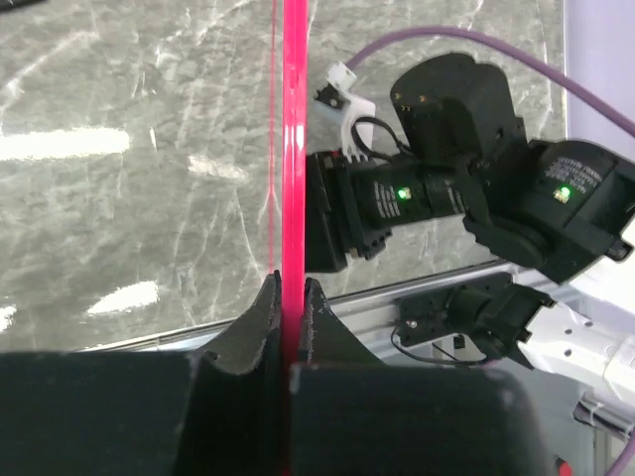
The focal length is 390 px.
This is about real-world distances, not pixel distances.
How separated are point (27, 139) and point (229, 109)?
0.638 ft

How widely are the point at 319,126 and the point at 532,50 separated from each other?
0.360 m

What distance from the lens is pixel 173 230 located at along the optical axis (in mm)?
416

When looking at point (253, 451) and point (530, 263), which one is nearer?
point (253, 451)

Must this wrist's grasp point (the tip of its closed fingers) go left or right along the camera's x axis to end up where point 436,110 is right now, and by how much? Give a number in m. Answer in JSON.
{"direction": "right", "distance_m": 0.081}

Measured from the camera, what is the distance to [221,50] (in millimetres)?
415

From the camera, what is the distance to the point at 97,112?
380 mm

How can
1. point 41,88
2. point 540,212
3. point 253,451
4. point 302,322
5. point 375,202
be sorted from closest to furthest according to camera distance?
1. point 253,451
2. point 302,322
3. point 540,212
4. point 375,202
5. point 41,88

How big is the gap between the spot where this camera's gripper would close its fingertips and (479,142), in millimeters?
159

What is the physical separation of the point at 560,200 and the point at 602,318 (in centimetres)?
57.2

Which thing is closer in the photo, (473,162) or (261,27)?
(473,162)

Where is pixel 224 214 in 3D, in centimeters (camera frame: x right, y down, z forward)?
(-10.2, -2.9, 43.3)

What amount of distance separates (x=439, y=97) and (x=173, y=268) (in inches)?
12.51

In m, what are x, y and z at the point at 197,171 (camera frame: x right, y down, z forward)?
(-0.128, -0.075, 0.419)

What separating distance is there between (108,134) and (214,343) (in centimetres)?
37.6

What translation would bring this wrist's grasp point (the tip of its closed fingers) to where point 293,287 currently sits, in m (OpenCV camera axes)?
(0.000, -0.005, -0.045)

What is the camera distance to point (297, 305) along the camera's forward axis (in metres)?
0.105

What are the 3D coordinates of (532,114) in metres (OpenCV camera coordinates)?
(0.324, -0.189, 0.576)

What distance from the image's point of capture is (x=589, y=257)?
21.8 centimetres

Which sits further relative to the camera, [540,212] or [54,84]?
[54,84]

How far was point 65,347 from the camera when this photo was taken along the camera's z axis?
39.2 centimetres

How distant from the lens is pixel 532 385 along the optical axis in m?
0.629

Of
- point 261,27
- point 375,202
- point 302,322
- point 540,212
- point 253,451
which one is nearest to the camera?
point 253,451

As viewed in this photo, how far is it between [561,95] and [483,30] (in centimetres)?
17.3

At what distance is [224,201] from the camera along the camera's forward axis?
1.417ft

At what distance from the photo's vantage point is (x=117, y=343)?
1.339 ft

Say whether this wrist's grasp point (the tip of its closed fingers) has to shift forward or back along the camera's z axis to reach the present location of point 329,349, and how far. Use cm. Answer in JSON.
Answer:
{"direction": "back", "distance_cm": 6.9}
